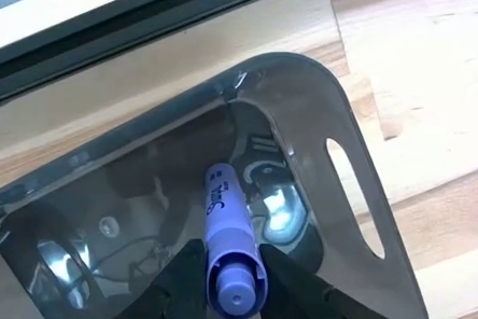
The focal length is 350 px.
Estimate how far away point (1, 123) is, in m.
0.191
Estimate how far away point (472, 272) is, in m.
0.223
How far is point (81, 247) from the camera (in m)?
0.206
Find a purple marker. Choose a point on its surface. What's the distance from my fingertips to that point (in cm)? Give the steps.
Where the fingertips would meet: pixel (236, 258), depth ≈ 11.0 cm
Purple marker: pixel (236, 273), depth ≈ 8.6 cm
Ahead = object depth − fingertip depth = 8.6 − 11.0 = -2.4 cm
Right of the fingertips ≈ -0.2 cm
Down from the fingertips ≈ 0.0 cm
Straight-line distance = √(ahead² + right² + down²) = √((-2.4)² + (-0.2)² + 0.0²) = 2.4 cm
